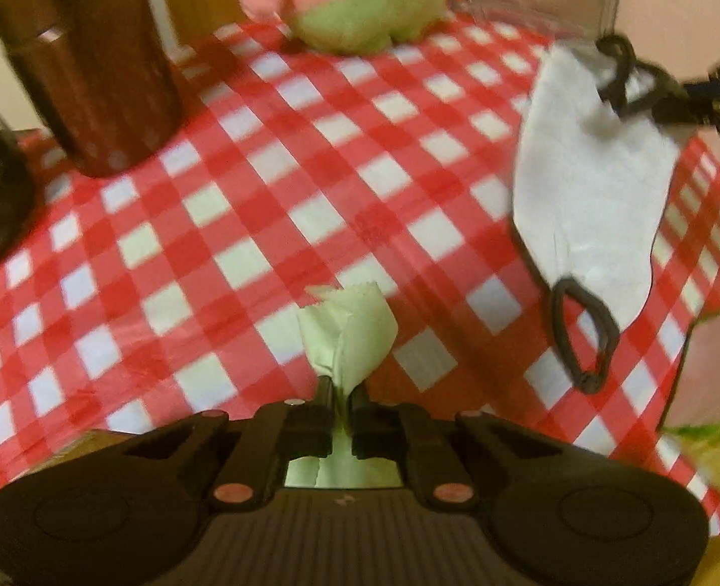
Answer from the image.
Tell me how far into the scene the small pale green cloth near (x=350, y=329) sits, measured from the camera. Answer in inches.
roughly 5.8 in
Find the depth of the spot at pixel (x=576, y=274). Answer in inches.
roughly 8.3 in
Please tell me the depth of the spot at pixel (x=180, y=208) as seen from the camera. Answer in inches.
roughly 9.3 in
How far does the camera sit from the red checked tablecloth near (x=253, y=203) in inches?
roughly 9.4 in
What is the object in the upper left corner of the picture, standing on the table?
It is a dark brown, shiny, cylindrical container.
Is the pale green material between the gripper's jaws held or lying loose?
Held, pinched between the jaws
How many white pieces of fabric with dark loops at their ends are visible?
There is one white piece of fabric with dark loops.
